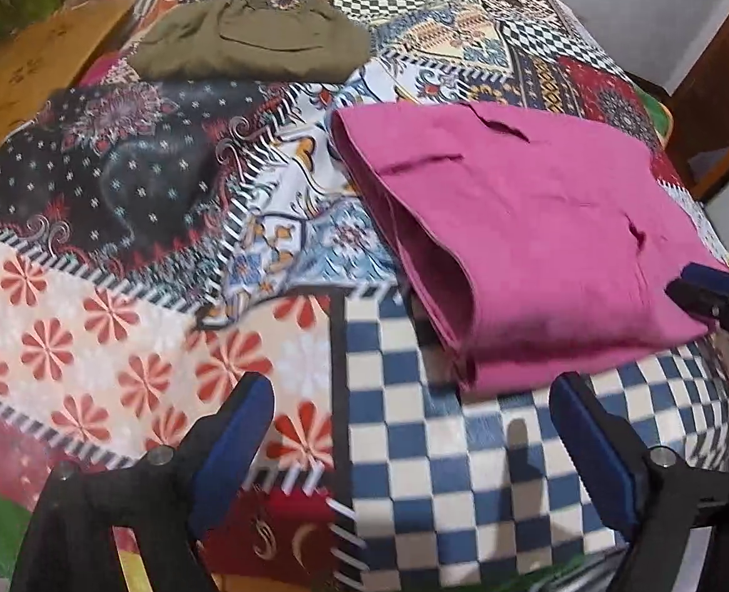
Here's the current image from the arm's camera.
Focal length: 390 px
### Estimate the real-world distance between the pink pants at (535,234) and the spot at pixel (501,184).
about 3.8 cm

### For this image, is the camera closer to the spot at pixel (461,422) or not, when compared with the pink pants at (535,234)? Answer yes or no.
yes

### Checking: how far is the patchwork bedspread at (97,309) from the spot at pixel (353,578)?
about 19.7 cm

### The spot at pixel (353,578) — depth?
about 11.5 cm

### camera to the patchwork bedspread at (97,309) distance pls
about 19.2 cm

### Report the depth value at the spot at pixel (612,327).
about 14.2 cm

